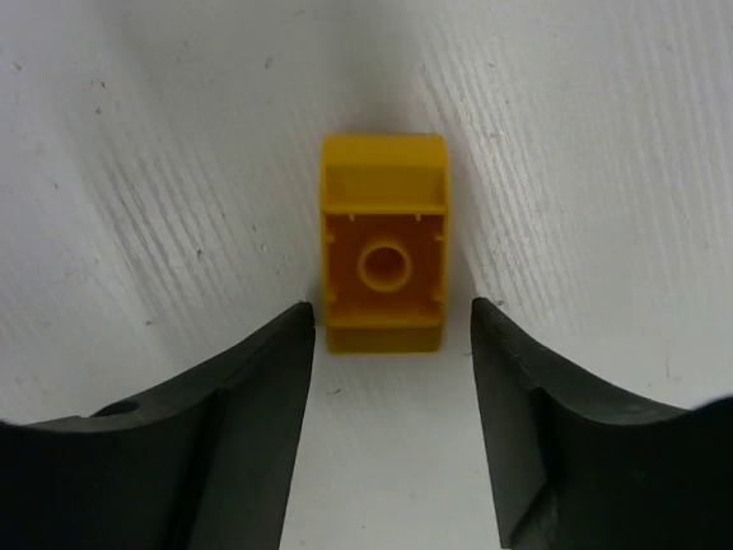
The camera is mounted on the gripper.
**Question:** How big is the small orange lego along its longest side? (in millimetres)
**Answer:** 58

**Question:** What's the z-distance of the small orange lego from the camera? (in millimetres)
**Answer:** 123

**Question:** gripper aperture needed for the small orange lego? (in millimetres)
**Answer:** 31

